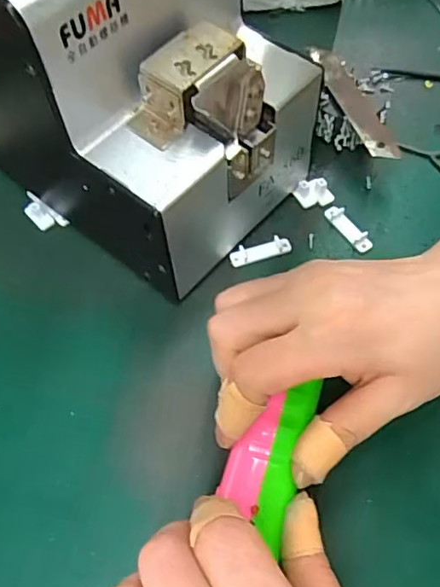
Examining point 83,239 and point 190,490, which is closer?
point 190,490

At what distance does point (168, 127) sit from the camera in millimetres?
261

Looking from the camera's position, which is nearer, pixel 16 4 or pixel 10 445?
pixel 16 4

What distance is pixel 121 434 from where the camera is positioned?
0.875ft

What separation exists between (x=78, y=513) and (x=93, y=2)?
0.22 m

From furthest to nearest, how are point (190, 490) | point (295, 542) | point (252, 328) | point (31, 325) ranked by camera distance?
point (31, 325), point (190, 490), point (252, 328), point (295, 542)

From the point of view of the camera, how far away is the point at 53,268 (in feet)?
1.05

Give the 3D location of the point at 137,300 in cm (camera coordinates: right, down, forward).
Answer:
(-4.6, 0.6, 30.6)

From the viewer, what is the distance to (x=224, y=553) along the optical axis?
0.16m

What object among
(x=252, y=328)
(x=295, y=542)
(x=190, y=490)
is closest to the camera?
(x=295, y=542)

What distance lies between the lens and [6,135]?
339mm

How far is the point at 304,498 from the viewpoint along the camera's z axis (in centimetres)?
20.5

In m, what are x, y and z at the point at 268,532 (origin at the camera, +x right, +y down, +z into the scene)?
(0.019, 0.095, 0.198)

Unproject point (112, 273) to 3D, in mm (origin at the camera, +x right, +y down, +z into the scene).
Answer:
(-62, -9, 314)

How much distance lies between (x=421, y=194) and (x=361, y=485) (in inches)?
7.55

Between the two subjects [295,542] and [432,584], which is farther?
[432,584]

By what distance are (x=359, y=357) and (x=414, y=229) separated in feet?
0.51

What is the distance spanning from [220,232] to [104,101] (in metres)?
0.09

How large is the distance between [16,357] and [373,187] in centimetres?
24.0

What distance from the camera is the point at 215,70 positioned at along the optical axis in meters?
0.25

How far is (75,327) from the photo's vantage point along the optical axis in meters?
0.30

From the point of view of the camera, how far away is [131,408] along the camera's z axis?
0.27 meters

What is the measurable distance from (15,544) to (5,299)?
13.5 cm
